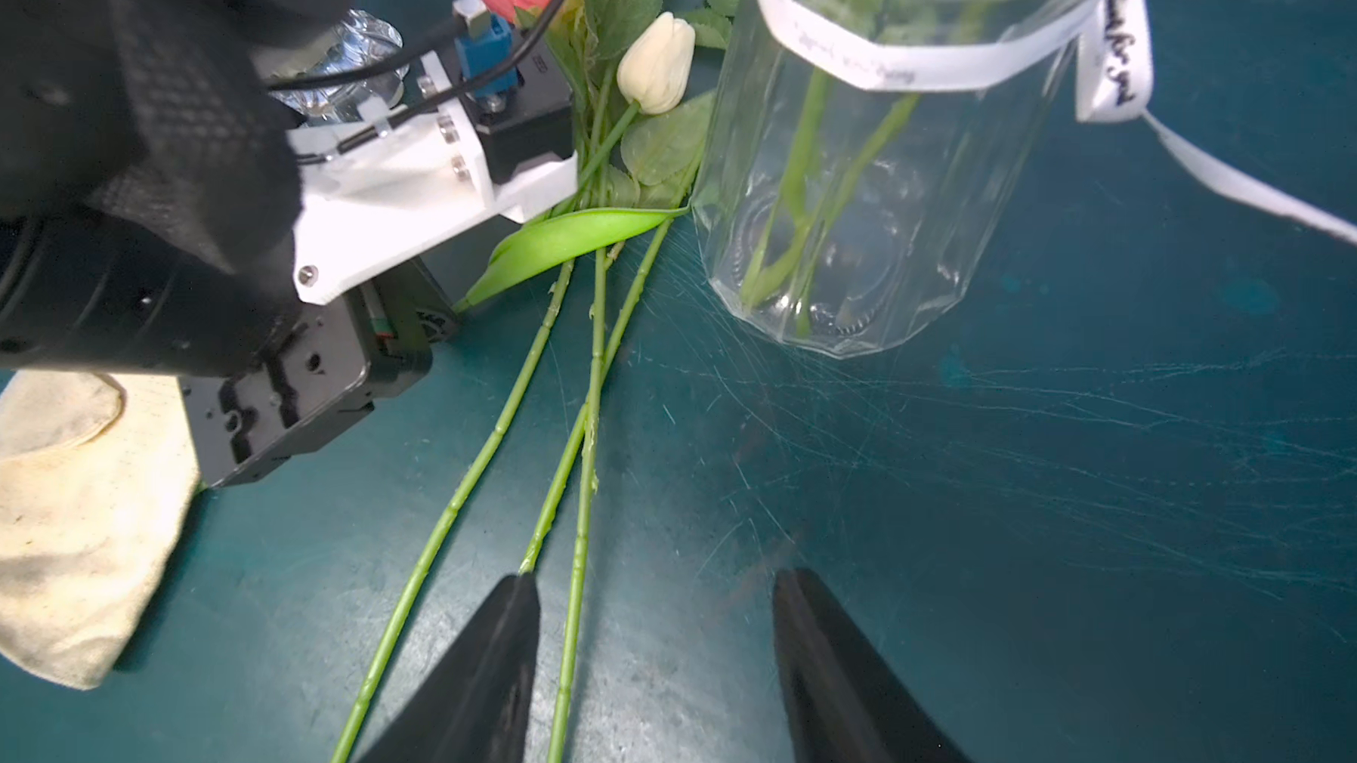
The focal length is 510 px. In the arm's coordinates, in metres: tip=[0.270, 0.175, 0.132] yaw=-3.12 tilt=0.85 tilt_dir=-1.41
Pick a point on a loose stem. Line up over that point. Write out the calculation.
Loose stem: pixel (579, 558)
Spot straight below the gripper: (693, 571)
Gap right in the picture ≈ -0.049 m
Gap up in the picture ≈ 0.003 m
Picture right, in the arm's axes = (cos(yaw), sin(yaw)) = (cos(-3.12), sin(-3.12)) = (-1.000, -0.022)
Picture up, in the arm's axes = (-sin(yaw), cos(yaw)) = (0.022, -1.000)
Move = gap right × picture right + gap up × picture up = -0.049 × (-1.000, -0.022) + 0.003 × (0.022, -1.000) = (0.049, -0.002) m
Goal = tip + move = (0.270, 0.175) + (0.049, -0.002) = (0.319, 0.173) m
Distance to move = √(0.049² + (-0.002)²) = 0.049 m
Lined up before moving (within 0.02 m)? 0.049 ≥ 0.02, so no
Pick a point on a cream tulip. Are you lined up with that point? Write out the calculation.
Cream tulip: pixel (655, 69)
Spot straight below the gripper: (693, 571)
Gap right in the picture ≈ -0.011 m
Gap up in the picture ≈ 0.216 m
Picture right, in the arm's axes = (cos(yaw), sin(yaw)) = (cos(-3.12), sin(-3.12)) = (-1.000, -0.022)
Picture up, in the arm's axes = (-sin(yaw), cos(yaw)) = (0.022, -1.000)
Move = gap right × picture right + gap up × picture up = -0.011 × (-1.000, -0.022) + 0.216 × (0.022, -1.000) = (0.016, -0.216) m
Goal = tip + move = (0.270, 0.175) + (0.016, -0.216) = (0.286, -0.041) m
Distance to move = √(0.016² + (-0.216)²) = 0.217 m
Lined up (within 0.02 m)? 0.217 ≥ 0.02, so no
